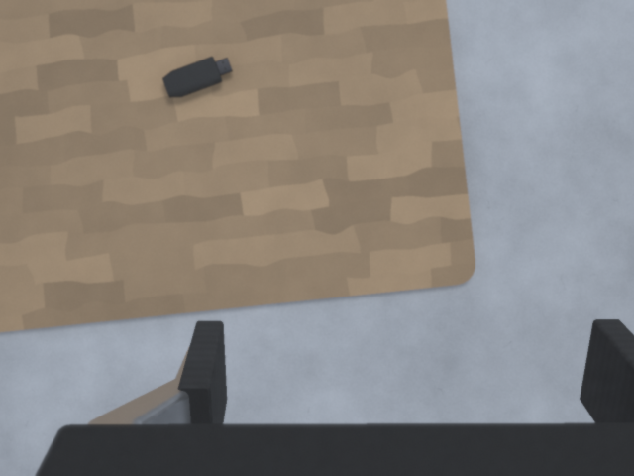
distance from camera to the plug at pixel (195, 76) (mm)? approx. 353 mm
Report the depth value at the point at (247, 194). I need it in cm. approx. 35.9 cm
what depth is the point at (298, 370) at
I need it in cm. approx. 36.0 cm
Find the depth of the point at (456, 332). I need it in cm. approx. 36.2 cm
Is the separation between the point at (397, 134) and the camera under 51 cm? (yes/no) yes
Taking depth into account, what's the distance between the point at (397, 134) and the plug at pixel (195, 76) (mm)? approx. 111 mm
